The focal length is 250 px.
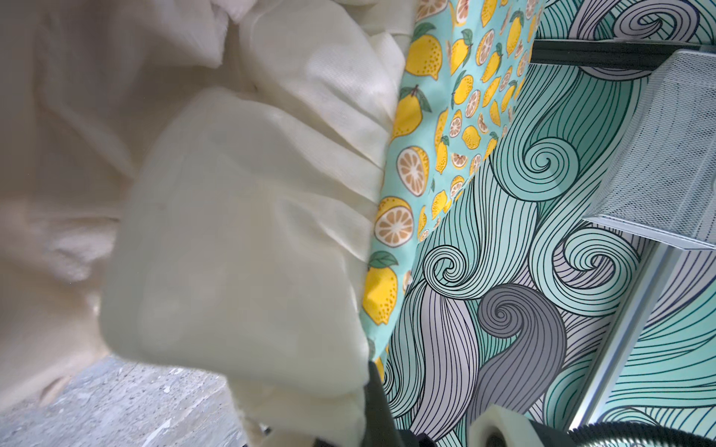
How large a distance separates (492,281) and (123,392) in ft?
2.015

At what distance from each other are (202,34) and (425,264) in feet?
2.032

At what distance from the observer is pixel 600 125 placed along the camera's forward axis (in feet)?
1.640

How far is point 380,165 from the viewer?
0.097m

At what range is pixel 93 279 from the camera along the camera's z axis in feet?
0.306

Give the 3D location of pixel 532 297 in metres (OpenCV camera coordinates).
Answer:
(0.378, 0.141, 0.529)

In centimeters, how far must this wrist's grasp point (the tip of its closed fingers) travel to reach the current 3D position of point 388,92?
10.0

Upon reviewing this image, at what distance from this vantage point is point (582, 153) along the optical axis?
20.14 inches

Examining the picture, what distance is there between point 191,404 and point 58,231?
0.580 feet

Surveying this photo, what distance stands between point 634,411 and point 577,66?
621 mm

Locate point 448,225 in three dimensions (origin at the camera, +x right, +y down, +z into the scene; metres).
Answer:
(0.233, -0.001, 0.619)

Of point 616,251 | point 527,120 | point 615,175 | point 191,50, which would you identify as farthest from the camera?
point 527,120

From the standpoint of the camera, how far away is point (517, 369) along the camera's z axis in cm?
52.6

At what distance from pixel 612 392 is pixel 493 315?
0.207 meters

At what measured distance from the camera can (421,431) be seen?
23.43 inches

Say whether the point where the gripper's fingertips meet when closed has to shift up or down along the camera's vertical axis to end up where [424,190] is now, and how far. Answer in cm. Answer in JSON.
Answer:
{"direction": "up", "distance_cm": 6.4}

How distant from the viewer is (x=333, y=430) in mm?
63

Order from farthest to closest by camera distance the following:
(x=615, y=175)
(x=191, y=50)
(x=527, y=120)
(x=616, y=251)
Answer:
(x=527, y=120), (x=616, y=251), (x=615, y=175), (x=191, y=50)

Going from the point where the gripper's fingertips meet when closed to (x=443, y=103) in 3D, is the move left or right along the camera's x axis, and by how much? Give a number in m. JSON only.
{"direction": "right", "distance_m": 0.037}

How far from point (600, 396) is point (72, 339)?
2.277 ft

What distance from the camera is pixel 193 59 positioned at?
0.084 meters

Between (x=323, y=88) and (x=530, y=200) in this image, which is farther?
(x=530, y=200)

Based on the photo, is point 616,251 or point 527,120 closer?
point 616,251

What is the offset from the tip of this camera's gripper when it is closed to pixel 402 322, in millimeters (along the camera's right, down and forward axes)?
(123, 183, 551)

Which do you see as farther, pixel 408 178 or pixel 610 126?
pixel 610 126

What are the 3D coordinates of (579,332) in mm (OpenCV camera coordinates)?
(440, 195, 488)

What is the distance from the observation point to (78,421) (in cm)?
13.6
